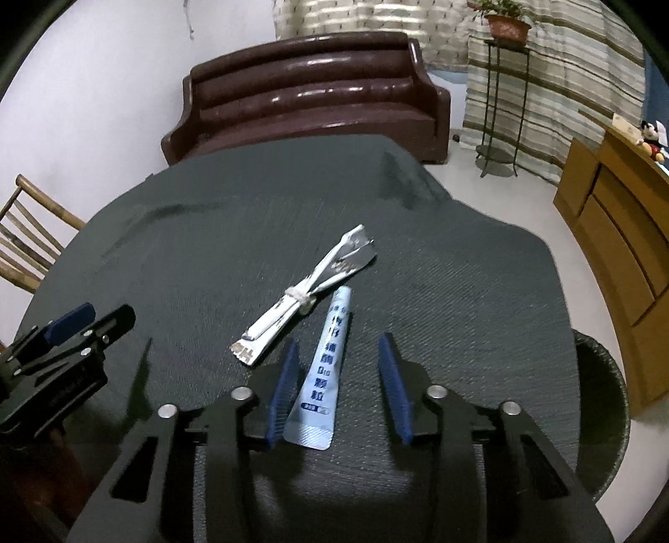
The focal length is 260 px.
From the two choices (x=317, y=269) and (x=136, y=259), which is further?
(x=136, y=259)

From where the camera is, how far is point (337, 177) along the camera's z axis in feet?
1.04

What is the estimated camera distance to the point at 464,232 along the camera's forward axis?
192 millimetres

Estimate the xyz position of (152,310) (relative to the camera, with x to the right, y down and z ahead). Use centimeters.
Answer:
(-15.8, 2.5, 17.6)

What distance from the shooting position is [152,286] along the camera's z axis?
19.4 cm

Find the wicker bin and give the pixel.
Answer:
(602,414)

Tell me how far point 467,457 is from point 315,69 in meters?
2.12

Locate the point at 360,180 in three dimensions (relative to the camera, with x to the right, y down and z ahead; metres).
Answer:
(0.028, -0.127, 0.310)

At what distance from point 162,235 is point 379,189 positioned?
0.877ft

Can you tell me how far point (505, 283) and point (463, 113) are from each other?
7.085 ft

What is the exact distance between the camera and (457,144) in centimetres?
172.2

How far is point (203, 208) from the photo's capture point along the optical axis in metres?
0.27

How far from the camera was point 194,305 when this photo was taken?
17.4cm

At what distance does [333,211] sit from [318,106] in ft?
5.83

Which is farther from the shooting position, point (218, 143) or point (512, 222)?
point (218, 143)

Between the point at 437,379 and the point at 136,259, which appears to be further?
the point at 136,259

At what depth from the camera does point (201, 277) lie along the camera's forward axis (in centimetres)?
19.3

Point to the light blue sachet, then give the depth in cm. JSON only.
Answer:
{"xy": [324, 380], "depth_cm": 12.1}

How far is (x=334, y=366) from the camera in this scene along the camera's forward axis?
12.5 cm
